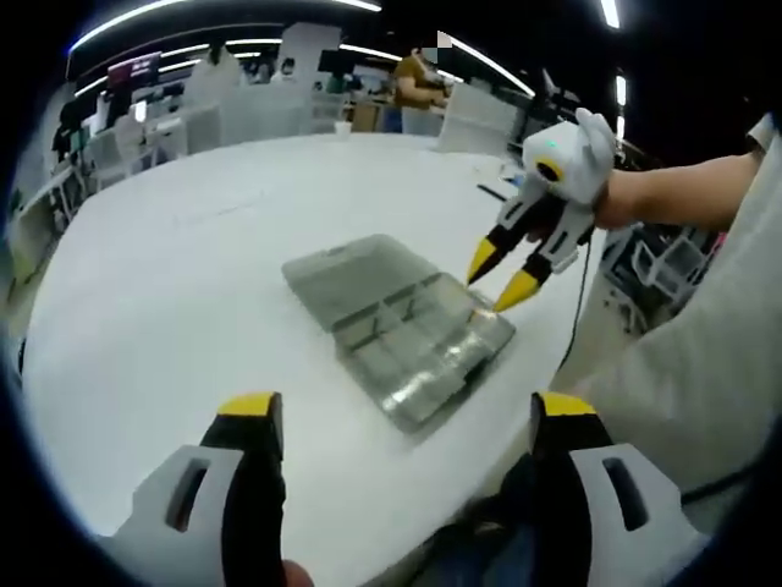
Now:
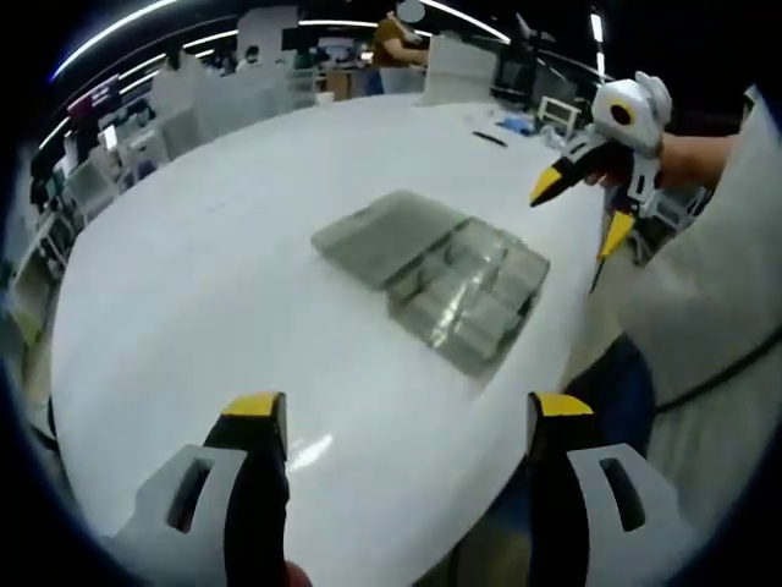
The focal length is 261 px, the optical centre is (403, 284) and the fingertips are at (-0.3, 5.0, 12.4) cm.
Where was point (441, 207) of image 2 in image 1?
[415, 258]
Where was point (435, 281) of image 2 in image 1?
[389, 333]
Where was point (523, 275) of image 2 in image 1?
[484, 340]
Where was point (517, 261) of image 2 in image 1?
[481, 324]
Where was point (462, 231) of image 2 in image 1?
[429, 286]
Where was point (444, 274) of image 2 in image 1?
[397, 327]
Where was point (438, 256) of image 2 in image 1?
[395, 308]
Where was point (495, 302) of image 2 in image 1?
[447, 363]
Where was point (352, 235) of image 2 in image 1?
[320, 271]
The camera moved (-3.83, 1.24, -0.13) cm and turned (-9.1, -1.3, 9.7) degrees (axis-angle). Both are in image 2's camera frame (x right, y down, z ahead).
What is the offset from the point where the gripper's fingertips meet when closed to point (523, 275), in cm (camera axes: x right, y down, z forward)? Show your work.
Match in image 1: (484, 340)
Lens distortion: too large to triangulate
Estimated depth ≈ 30.2 cm
Right of the camera ≈ 15.1 cm
Down from the camera ≈ -1.1 cm
From the fingertips = (right, down, depth) - fingertips = (15.1, -1.1, 30.2) - (-0.3, 5.0, 12.4) = (15.4, -6.1, 17.8) cm
Between the fingers? no
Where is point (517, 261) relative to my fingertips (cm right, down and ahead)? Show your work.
Match in image 1: (481, 324)
Lens distortion: too large to triangulate
Estimated depth ≈ 29.9 cm
Right of the camera ≈ 14.1 cm
Down from the camera ≈ -2.9 cm
From the fingertips = (right, down, depth) - fingertips = (14.1, -2.9, 29.9) - (-0.3, 5.0, 12.4) = (14.4, -7.9, 17.5) cm
Between the fingers? no
